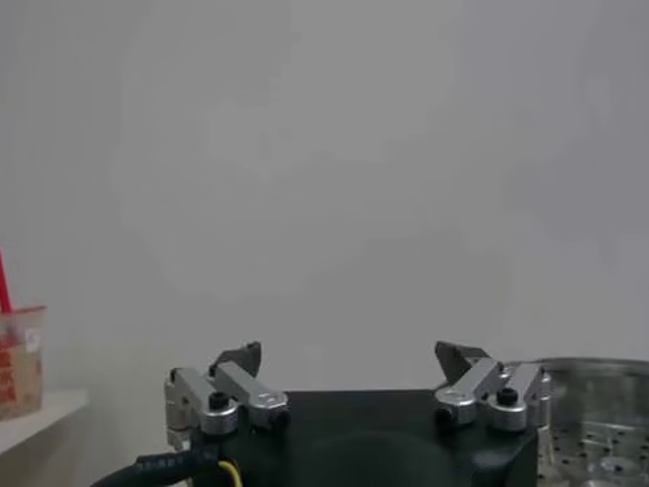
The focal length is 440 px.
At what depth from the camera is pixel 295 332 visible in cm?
67.2

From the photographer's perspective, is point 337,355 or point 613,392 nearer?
point 613,392

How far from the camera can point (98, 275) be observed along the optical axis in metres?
0.690

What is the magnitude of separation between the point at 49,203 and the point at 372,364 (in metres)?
0.571

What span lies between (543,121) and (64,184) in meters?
0.748

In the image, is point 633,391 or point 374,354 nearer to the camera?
point 633,391

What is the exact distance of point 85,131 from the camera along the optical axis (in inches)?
26.95

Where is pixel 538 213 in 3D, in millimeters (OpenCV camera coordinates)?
(321, -44, 647)

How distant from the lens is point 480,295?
0.655 m

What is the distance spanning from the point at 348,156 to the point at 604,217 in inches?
15.52

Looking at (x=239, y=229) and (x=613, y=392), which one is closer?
(x=613, y=392)

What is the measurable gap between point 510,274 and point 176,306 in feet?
1.698

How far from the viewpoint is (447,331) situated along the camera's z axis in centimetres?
65.9

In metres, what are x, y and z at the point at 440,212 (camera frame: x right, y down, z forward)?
(0.176, -0.046, 0.655)

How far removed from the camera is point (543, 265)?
0.649m

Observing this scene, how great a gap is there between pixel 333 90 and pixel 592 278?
482 millimetres

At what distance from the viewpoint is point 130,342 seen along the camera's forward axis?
0.688 m

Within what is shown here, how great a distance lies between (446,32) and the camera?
647mm

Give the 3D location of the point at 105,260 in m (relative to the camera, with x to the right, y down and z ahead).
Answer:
(-0.348, 0.026, 0.688)

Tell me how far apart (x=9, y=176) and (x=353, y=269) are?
0.570m

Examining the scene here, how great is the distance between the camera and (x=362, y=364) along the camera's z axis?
0.667 meters
